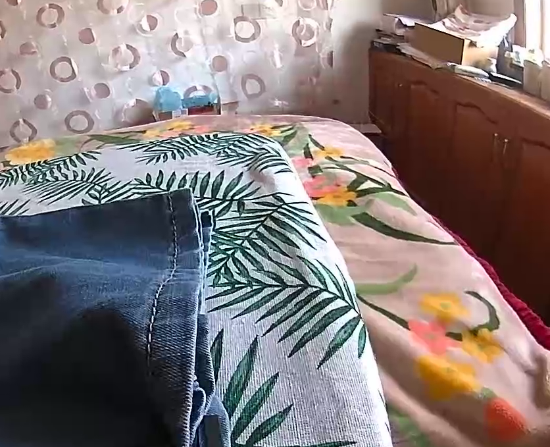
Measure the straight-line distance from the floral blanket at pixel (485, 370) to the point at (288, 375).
415 millimeters.
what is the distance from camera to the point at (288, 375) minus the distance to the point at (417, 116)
-1506 millimeters.
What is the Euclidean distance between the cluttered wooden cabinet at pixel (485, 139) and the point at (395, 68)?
661 millimeters.
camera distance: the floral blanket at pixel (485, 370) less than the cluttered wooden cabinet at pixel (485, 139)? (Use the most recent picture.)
Yes.
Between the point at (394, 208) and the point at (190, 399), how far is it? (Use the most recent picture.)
784 millimeters.
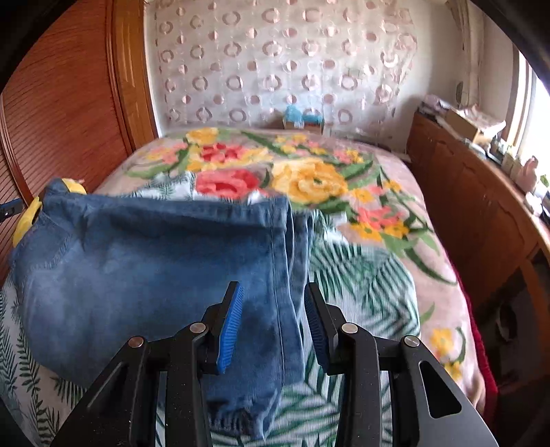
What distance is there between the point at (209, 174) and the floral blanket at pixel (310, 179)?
382 millimeters.
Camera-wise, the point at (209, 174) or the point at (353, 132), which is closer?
The point at (209, 174).
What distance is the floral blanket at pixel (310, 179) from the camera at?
783 millimeters.
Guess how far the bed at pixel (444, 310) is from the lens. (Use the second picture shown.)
397 millimeters.
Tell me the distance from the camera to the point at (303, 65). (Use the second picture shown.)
1183 millimeters.
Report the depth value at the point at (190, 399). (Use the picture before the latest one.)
98 millimeters.
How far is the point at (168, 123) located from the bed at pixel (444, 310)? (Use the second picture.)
2239 millimeters.
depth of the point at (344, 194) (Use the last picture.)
732 millimeters.
